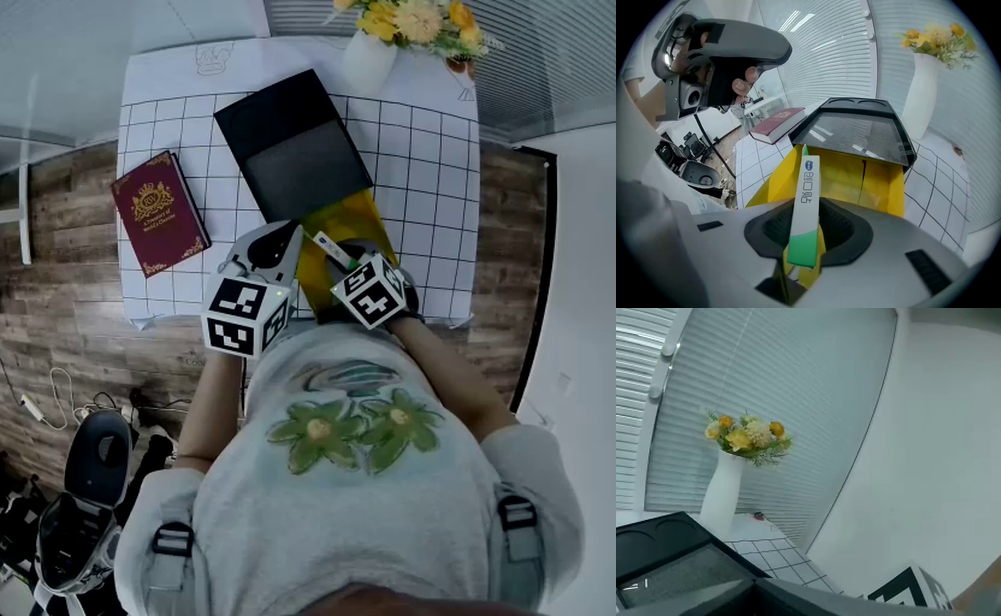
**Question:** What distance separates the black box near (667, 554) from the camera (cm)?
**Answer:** Its depth is about 15.5cm.

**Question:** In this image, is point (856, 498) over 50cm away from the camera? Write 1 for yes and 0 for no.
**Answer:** 1

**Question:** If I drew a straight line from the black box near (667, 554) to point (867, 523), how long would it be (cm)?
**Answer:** 105.7cm or so.

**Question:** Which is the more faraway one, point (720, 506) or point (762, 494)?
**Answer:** The more distant is point (762, 494).

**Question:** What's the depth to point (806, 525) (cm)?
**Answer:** Around 101.3cm.

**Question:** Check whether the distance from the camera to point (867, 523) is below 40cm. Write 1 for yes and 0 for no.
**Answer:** 0

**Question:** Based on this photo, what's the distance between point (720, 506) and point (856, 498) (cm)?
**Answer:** I get 91.6cm.

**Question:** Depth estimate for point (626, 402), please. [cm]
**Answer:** 23.9cm from the camera.

